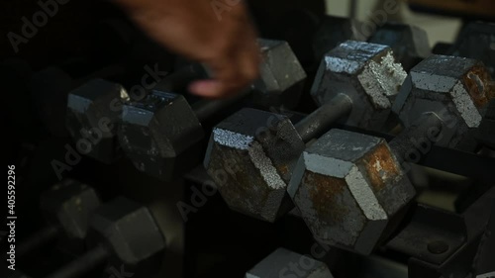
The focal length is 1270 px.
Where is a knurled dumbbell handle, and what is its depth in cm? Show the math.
Position in the image: (324, 117)
Opposite edges: (299, 135), (349, 98)
Apparent span = sqrt((349 - 299)^2 + (135 - 98)^2) = 62 px
Physical span: about 9.0 cm
Distance = focal length * physical span / apparent span = 1270 * 9.0 / 62 = 184.4 cm
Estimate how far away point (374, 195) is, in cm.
158.5
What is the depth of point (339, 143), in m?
1.640
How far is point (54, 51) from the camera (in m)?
2.210
